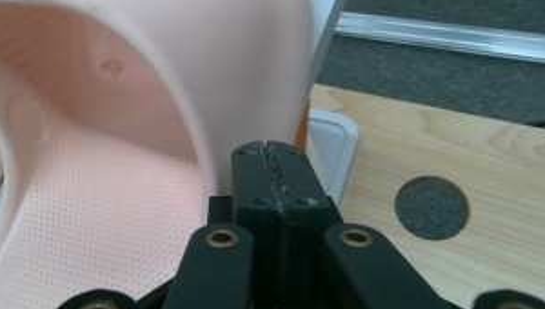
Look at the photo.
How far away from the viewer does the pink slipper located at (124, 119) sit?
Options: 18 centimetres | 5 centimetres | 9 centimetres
18 centimetres
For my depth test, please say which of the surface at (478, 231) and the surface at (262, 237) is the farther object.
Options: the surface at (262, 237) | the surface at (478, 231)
the surface at (478, 231)
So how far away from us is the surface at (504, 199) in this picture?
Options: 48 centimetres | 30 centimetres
30 centimetres
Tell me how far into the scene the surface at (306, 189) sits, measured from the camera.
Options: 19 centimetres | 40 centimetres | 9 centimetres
9 centimetres
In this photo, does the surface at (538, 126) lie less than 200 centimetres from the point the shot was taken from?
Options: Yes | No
Yes
